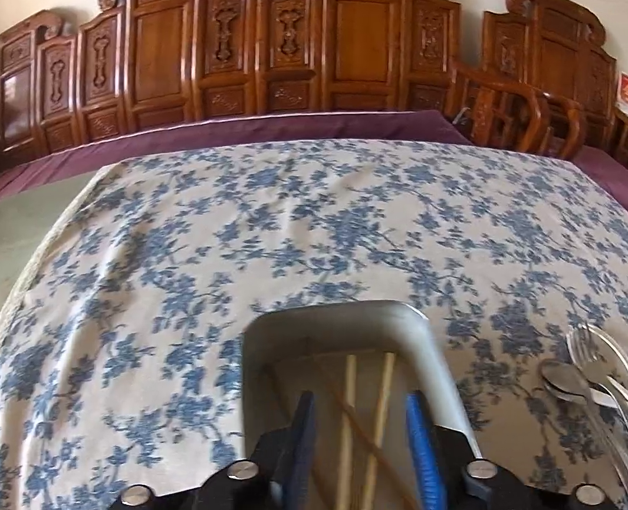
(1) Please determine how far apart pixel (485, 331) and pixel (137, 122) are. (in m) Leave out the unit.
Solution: 1.328
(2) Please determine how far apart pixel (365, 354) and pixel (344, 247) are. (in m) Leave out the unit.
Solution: 0.143
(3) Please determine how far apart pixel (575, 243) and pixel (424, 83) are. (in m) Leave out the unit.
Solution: 0.972
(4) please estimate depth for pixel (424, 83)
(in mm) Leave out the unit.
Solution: 1163
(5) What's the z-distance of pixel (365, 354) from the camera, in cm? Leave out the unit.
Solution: 26.6
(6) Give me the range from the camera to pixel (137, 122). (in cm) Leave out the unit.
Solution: 117.2
